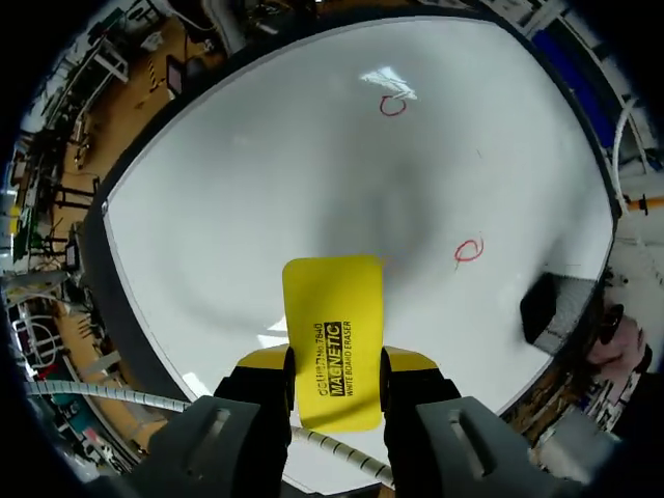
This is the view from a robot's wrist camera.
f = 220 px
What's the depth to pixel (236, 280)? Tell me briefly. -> The camera sees pixel (236, 280) at a depth of 18.1cm.
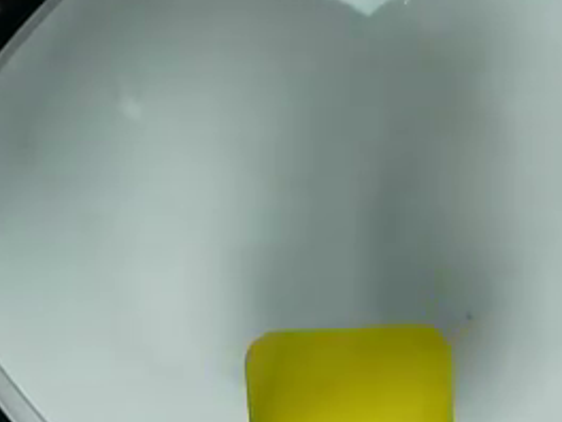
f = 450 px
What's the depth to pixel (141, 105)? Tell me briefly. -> The camera sees pixel (141, 105) at a depth of 20.8cm.
